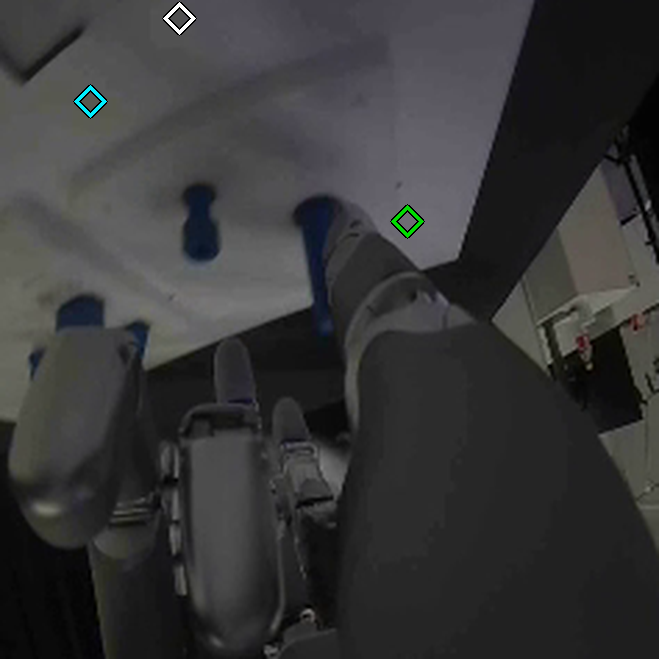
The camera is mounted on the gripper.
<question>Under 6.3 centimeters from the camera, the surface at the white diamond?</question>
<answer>No</answer>
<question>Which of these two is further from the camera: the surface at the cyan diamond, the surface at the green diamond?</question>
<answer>Comparing how far the surface at the cyan diamond and the surface at the green diamond are from the camera, the farther is the surface at the green diamond.</answer>
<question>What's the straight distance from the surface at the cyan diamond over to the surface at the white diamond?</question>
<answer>Between the surface at the cyan diamond and the surface at the white diamond, the distance is 3.3 centimeters.</answer>
